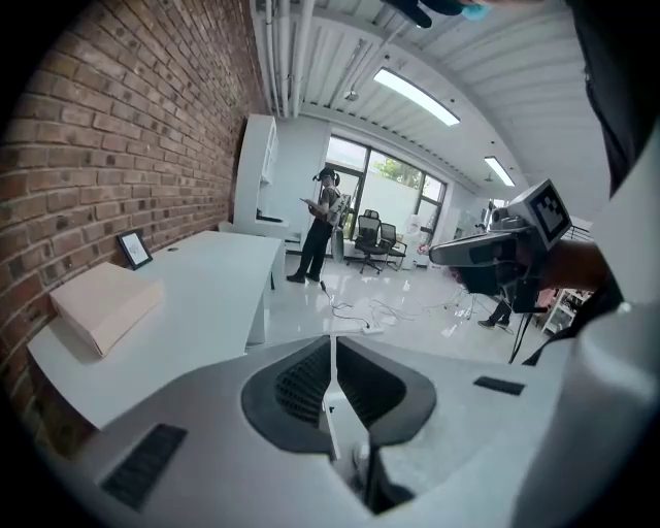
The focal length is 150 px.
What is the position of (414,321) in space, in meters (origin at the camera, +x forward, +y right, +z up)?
(1.592, 0.919, -0.631)

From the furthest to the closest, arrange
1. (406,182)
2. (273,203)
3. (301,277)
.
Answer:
1. (406,182)
2. (273,203)
3. (301,277)

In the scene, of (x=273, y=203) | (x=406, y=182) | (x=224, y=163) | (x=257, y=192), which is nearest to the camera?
(x=224, y=163)

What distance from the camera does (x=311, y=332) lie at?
1.224m

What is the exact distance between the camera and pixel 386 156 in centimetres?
322.8

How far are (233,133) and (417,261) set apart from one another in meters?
4.419

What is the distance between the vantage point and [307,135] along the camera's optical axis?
2.432 meters

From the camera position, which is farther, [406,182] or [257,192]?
[406,182]

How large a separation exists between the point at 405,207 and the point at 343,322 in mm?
3663

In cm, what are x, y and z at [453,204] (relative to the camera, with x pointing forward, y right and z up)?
(386.0, 364.9, 184.5)

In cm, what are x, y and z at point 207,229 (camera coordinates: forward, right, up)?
(106.8, -102.7, 29.7)

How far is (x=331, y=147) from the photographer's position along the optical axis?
9.437ft

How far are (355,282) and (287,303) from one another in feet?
3.840

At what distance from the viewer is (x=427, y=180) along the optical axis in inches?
147.20

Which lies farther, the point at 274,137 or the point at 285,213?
the point at 285,213

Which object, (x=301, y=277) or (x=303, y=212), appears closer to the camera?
(x=301, y=277)

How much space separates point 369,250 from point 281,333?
7.503ft

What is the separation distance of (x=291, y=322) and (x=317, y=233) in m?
1.141

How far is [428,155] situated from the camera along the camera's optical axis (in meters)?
3.142

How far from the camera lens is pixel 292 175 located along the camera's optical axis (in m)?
2.598

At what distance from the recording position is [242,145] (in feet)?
4.128

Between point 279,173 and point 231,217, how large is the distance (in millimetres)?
1495

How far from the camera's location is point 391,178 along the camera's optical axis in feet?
11.326
